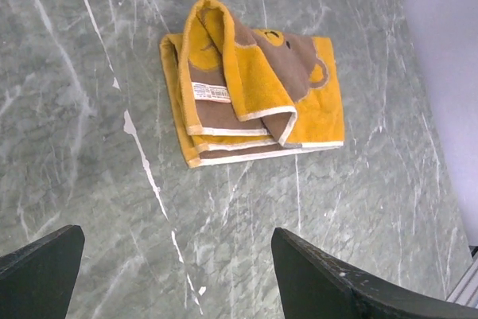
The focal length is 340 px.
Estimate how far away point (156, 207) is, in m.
0.30
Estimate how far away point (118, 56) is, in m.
0.30
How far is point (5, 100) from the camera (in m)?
0.25
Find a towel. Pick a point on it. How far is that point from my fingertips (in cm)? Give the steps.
Where the fingertips would meet: pixel (175, 233), depth ≈ 14.9 cm
Towel: pixel (253, 81), depth ≈ 32.8 cm
Forward = object depth - fingertip depth = 32.8 - 14.9 = 17.9 cm
Right of the fingertips ≈ 6.7 cm
Down from the fingertips ≈ -12.4 cm
Straight-line distance = sqrt(forward^2 + right^2 + down^2) = sqrt(17.9^2 + 6.7^2 + (-12.4)^2) = 22.8 cm
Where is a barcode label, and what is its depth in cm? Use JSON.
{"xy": [206, 91], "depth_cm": 31.9}
